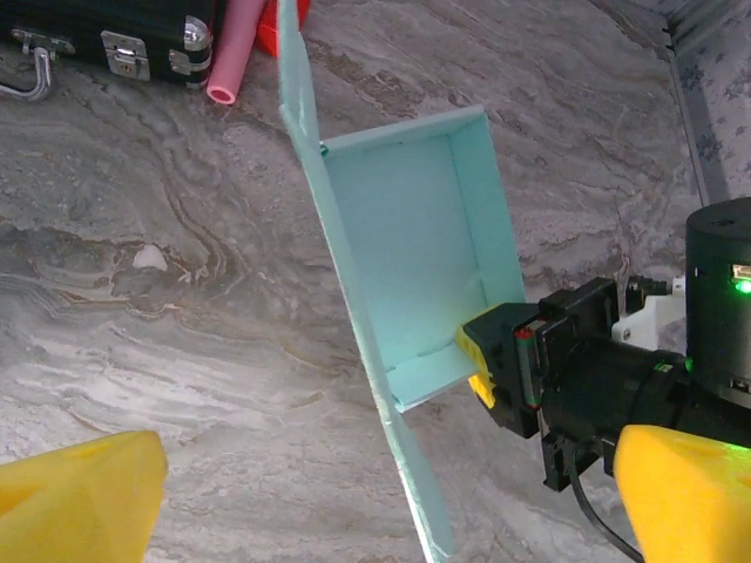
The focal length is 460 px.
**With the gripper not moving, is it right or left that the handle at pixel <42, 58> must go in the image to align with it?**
right

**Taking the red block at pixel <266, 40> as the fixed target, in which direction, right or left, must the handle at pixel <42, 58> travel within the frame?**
right

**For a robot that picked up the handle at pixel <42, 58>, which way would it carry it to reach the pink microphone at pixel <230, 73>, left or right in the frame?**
right

